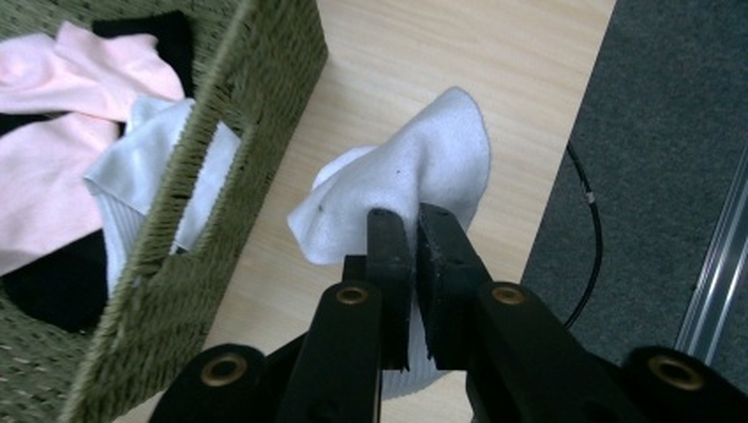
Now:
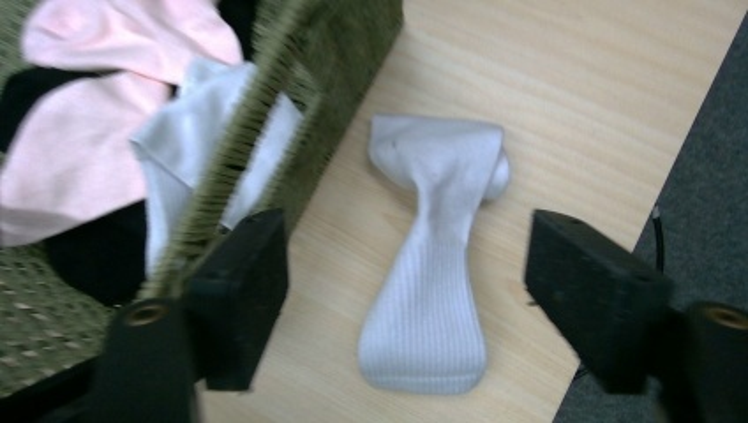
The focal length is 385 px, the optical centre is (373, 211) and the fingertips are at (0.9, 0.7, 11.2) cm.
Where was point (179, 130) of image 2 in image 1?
[129, 164]
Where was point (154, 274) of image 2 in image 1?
[114, 293]
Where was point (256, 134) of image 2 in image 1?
[197, 167]
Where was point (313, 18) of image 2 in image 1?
[238, 67]
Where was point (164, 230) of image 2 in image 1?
[122, 255]
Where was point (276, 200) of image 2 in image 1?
[222, 219]
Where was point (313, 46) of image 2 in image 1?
[239, 90]
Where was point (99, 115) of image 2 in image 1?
[50, 155]
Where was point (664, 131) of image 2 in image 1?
[552, 133]
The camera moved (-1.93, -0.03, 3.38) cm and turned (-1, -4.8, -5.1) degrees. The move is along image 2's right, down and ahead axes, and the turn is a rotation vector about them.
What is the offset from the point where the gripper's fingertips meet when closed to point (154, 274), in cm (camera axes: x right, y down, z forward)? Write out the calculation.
In image 1: (114, 293)
Lens distortion: small
Corrected for the turn = (114, 293) rotated by (1, 4.8, 5.1) degrees = (154, 261)
Disparity in y = 261 - 274 = -13 px
Pixels from centre = 261 - 211 = 50 px
Depth = (focal length * move down - pixels from centre * move ahead) / disparity = (385 * (-0.03) - 50 * 3.38) / (-13) = (-11.55 - 169) / (-13) = -180.55 / (-13) = 13.9 cm
Right of the camera = (x - centre x) * depth / focal length = (154 - 373) * 13.9 / 385 = -7.9 cm
Down from the camera = (y - centre y) * depth / focal length = (274 - 211) * 13.9 / 385 = 2.3 cm
Offset = (right, down, depth) - fingertips = (-7.9, 2.3, 13.9) - (0.9, 0.7, 11.2) = (-8.8, 1.6, 2.7) cm
Between the fingers? no
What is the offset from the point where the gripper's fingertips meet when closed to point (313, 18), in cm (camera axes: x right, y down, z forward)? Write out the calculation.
In image 1: (238, 67)
Lens distortion: small
Corrected for the turn = (238, 67) rotated by (1, 4.8, 5.1) degrees = (286, 53)
Disparity in y = 53 - 18 = 35 px
Pixels from centre = 53 - 211 = -158 px
Depth = (focal length * move down - pixels from centre * move ahead) / disparity = (385 * (-0.03) - (-158) * 3.38) / 35 = (-11.55 - (-534.04)) / 35 = 522.49 / 35 = 14.9 cm
Right of the camera = (x - centre x) * depth / focal length = (313 - 373) * 14.9 / 385 = -2.3 cm
Down from the camera = (y - centre y) * depth / focal length = (18 - 211) * 14.9 / 385 = -7.5 cm
Offset = (right, down, depth) - fingertips = (-2.3, -7.5, 14.9) - (0.9, 0.7, 11.2) = (-3.2, -8.2, 3.7) cm
Between the fingers? no
